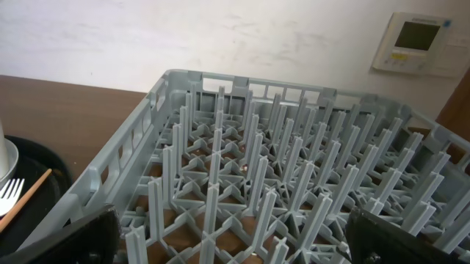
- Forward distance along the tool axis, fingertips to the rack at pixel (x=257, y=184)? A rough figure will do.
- 0.16 m
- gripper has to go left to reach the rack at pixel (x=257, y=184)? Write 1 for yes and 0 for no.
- 0
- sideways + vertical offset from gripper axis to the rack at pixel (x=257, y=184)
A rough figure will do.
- right: 0.03 m and down: 0.10 m
